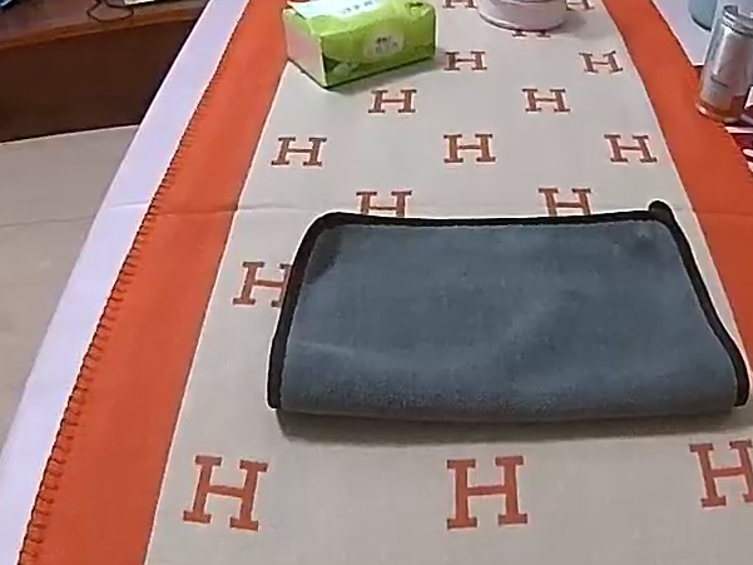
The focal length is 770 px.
Input: I'd like to know which is nearer the camera: the grey towel or the green tissue pack.
Output: Looks like the grey towel.
Input: What is the true length of the grey towel, not its size in pixels (cm)?
Output: 29.5 centimeters, roughly.
Input: In three-dimensional space, how far apart are the green tissue pack at pixel (371, 24) and the grey towel at pixel (565, 318) (cm)?
Output: It's about 40.0 centimeters.
